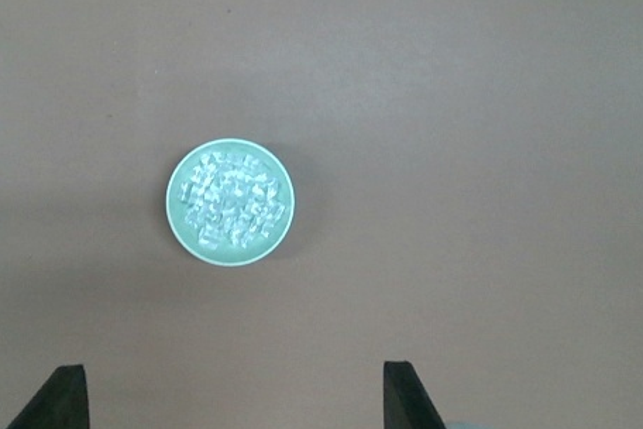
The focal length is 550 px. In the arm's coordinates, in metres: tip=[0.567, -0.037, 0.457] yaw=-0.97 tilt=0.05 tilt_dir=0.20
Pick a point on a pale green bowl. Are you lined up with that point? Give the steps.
Pale green bowl: pixel (229, 256)
Spot straight below the gripper: (249, 204)
Gap right in the picture ≈ -0.023 m
Gap up in the picture ≈ -0.055 m
Picture right, in the arm's axes = (cos(yaw), sin(yaw)) = (cos(-0.97), sin(-0.97)) = (0.565, -0.825)
Picture up, in the arm's axes = (-sin(yaw), cos(yaw)) = (0.825, 0.565)
Move = gap right · picture right + gap up · picture up = -0.023 · (0.565, -0.825) + (-0.055) · (0.825, 0.565) = (-0.058, -0.012) m
New position = tip + move = (0.567, -0.037) + (-0.058, -0.012) = (0.509, -0.049) m
Length of the move = √((-0.058)² + (-0.012)²) = 0.059 m
Lined up (within 0.02 m)? 0.059 ≥ 0.02, so no
